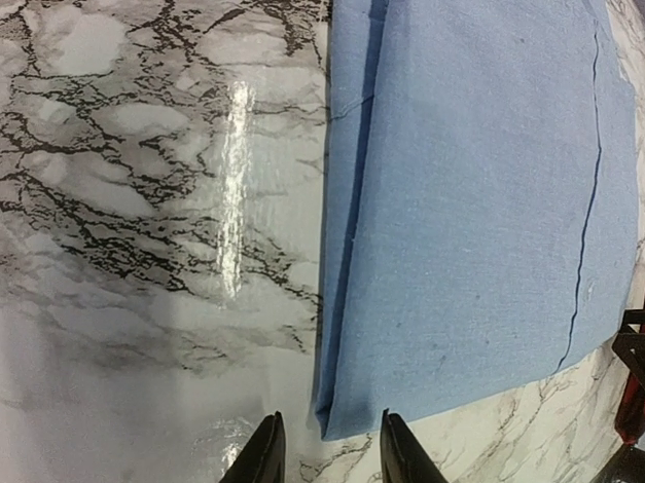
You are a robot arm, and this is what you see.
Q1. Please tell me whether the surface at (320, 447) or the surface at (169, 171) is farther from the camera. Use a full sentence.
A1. In this photo, of the surface at (320, 447) and the surface at (169, 171), the more distant one is the surface at (320, 447).

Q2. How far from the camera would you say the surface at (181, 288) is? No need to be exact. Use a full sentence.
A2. The surface at (181, 288) appears at a camera distance of 4 inches.

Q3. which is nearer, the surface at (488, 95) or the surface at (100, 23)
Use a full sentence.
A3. Between the surface at (488, 95) and the surface at (100, 23), the one closer to the camera is the surface at (100, 23).

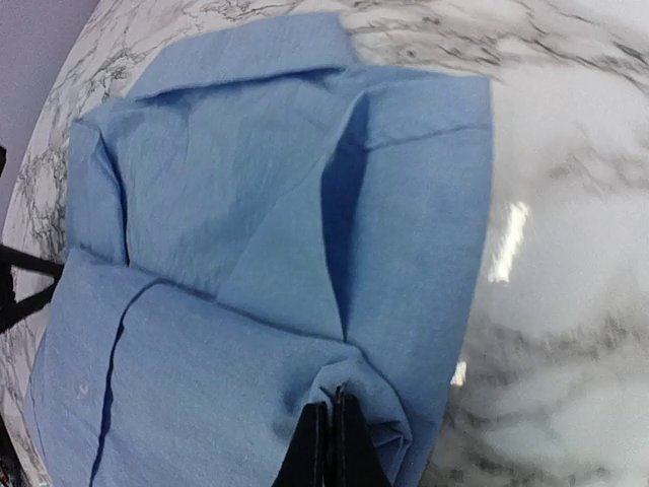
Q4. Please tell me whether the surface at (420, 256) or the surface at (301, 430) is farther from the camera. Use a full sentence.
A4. In this photo, of the surface at (420, 256) and the surface at (301, 430), the more distant one is the surface at (420, 256).

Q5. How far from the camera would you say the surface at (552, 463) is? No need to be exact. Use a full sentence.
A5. The surface at (552, 463) appears at a camera distance of 3 inches.

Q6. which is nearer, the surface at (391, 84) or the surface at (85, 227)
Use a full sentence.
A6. Between the surface at (391, 84) and the surface at (85, 227), the one closer to the camera is the surface at (391, 84).

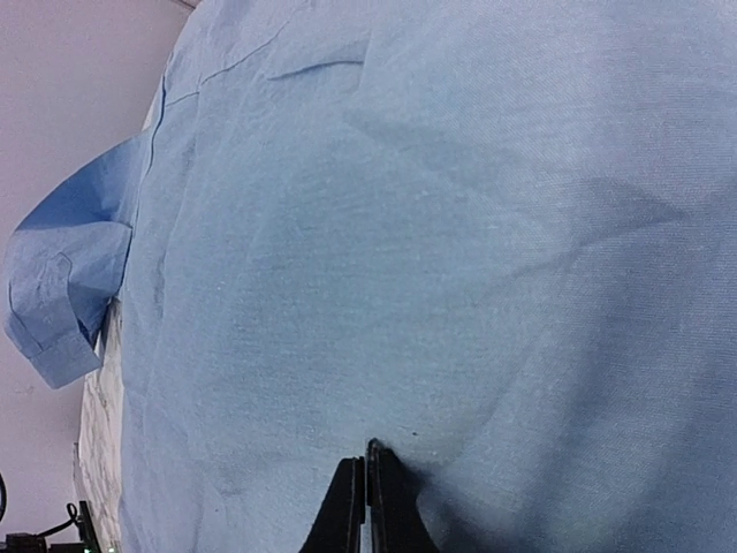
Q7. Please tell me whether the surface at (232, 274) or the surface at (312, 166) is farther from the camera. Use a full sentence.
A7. In this photo, of the surface at (232, 274) and the surface at (312, 166), the more distant one is the surface at (232, 274).

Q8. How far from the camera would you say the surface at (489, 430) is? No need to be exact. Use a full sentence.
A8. The surface at (489, 430) appears at a camera distance of 3 inches.

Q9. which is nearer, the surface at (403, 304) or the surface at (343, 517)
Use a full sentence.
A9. Between the surface at (403, 304) and the surface at (343, 517), the one closer to the camera is the surface at (343, 517).

